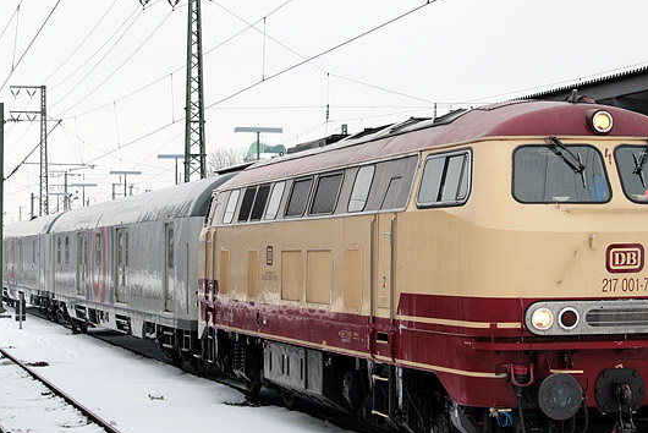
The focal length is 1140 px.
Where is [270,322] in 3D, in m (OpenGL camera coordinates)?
(-0.69, -1.36, -14.83)

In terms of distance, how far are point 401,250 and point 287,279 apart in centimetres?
342

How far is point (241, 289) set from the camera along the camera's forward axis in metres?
16.2

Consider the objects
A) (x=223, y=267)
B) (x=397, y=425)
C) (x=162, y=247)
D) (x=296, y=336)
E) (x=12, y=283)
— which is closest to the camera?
(x=397, y=425)

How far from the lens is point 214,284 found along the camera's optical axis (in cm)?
1767

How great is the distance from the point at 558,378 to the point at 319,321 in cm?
418

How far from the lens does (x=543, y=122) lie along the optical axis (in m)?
10.2

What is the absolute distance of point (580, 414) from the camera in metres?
9.98

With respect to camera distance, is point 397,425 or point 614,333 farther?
point 397,425

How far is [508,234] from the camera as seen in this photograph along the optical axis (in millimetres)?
9717

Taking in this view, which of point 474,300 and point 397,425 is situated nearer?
point 474,300

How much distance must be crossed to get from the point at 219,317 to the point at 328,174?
4740 millimetres

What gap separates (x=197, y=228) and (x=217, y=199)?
156 centimetres

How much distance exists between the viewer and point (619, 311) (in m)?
9.89

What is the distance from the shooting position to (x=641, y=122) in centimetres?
1064

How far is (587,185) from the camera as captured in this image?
1018 centimetres

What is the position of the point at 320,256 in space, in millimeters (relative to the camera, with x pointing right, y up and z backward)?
(-35, -453, -13102)

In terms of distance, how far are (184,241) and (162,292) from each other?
5.84 feet

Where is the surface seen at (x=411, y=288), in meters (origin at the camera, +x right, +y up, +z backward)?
(0.82, -0.67, -10.79)

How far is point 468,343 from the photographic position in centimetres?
972

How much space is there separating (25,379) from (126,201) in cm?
767

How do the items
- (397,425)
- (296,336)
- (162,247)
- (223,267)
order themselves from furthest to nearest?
(162,247), (223,267), (296,336), (397,425)

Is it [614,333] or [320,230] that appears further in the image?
[320,230]
